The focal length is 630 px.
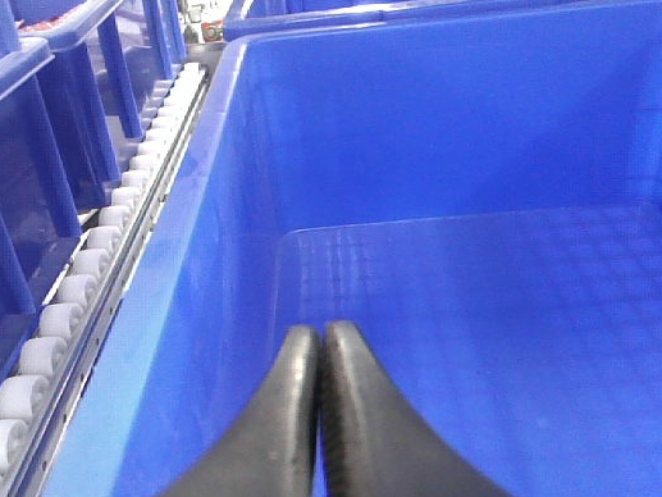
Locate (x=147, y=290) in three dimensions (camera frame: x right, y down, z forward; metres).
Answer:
(-0.059, 0.013, 0.204)

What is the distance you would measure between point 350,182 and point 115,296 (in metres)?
0.22

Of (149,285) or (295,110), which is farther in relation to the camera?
(295,110)

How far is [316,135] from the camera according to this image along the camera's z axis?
46.6cm

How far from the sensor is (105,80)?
634mm

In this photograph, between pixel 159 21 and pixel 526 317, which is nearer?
pixel 526 317

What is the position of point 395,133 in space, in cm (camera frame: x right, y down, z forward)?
(4.8, -8.5, 46.5)

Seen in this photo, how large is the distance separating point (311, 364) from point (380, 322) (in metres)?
0.33

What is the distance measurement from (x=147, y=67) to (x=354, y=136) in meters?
0.41

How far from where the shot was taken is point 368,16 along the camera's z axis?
0.43 m

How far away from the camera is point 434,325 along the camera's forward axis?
0.42 m

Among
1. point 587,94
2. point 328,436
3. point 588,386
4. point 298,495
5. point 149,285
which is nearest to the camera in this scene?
point 298,495

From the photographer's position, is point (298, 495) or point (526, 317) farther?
point (526, 317)

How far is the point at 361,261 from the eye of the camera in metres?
0.48

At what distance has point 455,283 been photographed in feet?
1.49

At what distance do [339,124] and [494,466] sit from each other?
253 millimetres

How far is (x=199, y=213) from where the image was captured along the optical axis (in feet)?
0.80

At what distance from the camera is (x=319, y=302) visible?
447 millimetres

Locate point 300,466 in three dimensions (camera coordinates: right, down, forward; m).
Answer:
(-0.004, 0.026, 0.076)

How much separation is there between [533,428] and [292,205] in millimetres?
238

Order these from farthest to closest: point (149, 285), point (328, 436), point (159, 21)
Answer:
point (159, 21), point (149, 285), point (328, 436)

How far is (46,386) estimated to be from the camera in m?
0.43

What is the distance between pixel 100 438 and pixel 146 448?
14 millimetres
